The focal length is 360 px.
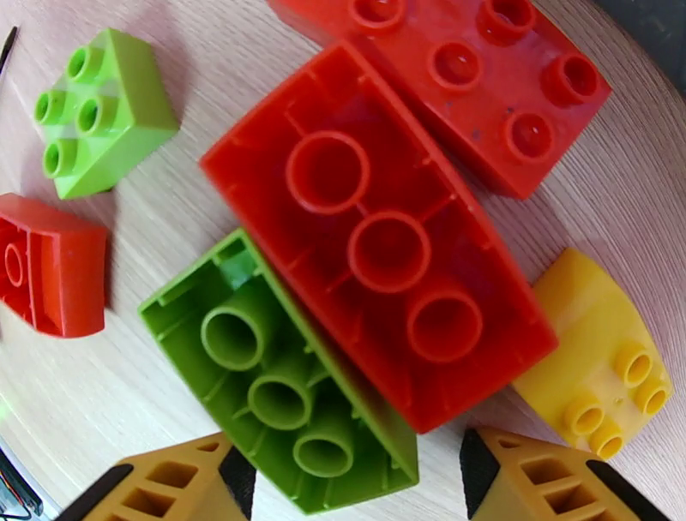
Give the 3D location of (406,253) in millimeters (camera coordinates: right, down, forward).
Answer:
(9, -3, 61)

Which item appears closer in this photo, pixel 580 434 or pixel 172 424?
pixel 580 434

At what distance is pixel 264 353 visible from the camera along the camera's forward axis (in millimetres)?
68

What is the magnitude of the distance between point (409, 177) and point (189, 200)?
2.11 inches

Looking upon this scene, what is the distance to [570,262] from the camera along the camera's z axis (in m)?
0.068

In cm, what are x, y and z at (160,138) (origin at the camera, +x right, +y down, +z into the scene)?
(-4.6, -3.1, 7.2)

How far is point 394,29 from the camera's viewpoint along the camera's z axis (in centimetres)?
4.7

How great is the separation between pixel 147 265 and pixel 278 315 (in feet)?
0.145

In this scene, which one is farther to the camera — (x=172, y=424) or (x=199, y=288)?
(x=172, y=424)

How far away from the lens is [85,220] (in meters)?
0.081

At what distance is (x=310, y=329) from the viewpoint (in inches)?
2.36

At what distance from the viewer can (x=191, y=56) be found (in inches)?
2.78

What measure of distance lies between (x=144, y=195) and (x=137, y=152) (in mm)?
13

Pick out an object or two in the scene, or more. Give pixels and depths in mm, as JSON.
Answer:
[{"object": "upturned green brick", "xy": [283, 377], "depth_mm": 64}, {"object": "upturned red brick", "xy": [377, 240], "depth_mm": 61}]

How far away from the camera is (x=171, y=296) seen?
0.066 metres

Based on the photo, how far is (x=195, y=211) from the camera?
0.081 metres

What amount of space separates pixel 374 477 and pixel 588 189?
8.4 centimetres
